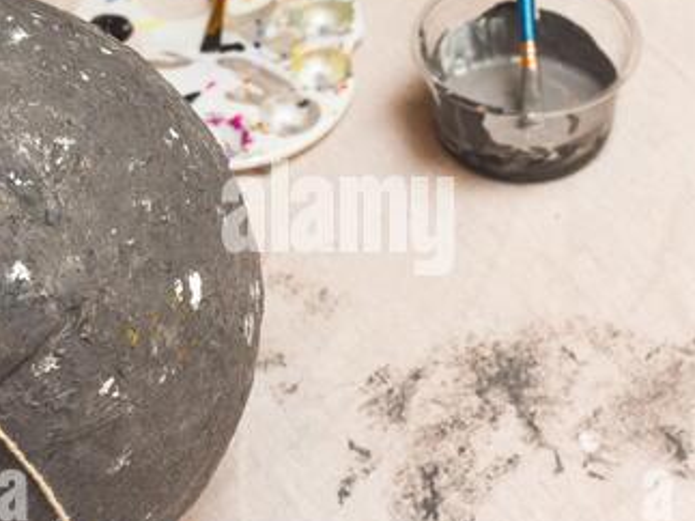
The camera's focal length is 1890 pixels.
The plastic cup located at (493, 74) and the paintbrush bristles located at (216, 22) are 15.6 cm apart.
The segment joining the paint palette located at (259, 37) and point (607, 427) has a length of 30.5 cm.
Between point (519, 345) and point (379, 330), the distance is 6.8 cm.
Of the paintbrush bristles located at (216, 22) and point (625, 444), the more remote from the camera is the paintbrush bristles located at (216, 22).
